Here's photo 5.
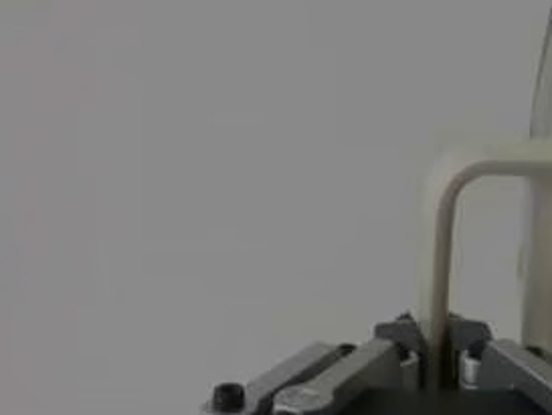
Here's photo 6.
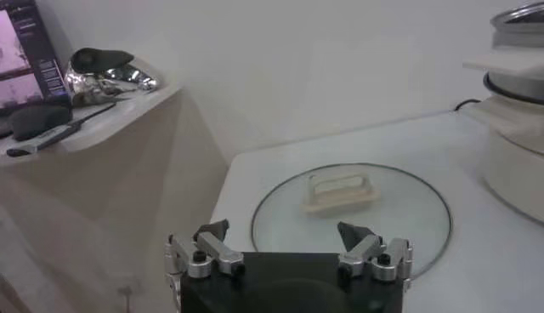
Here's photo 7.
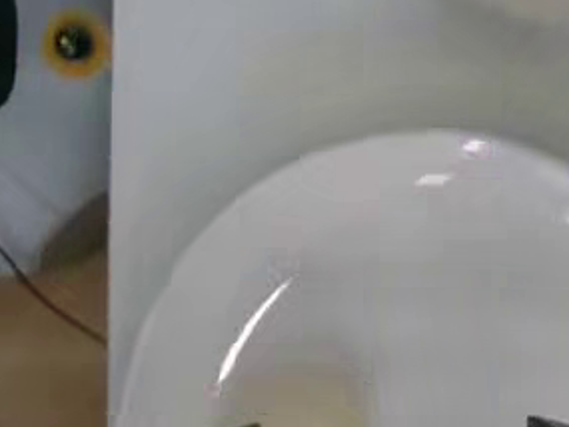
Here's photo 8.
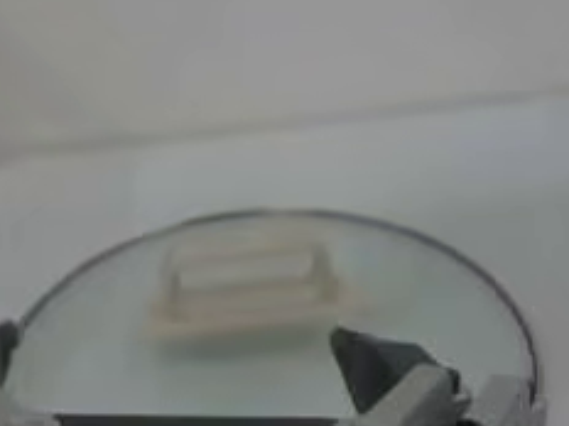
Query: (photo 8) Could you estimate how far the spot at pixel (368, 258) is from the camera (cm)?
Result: 52.2 cm
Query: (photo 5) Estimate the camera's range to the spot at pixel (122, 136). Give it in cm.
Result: 54.5 cm
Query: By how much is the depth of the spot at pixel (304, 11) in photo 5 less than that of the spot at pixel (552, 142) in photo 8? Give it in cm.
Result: 13.9 cm
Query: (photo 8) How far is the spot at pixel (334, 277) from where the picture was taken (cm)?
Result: 43.4 cm
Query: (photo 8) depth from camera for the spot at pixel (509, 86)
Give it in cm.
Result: 71.5 cm
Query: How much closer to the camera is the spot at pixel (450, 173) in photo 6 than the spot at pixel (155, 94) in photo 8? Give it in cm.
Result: 25.3 cm
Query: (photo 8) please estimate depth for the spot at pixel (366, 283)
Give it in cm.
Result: 50.0 cm
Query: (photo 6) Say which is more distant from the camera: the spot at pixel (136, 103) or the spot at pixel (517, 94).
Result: The spot at pixel (136, 103)
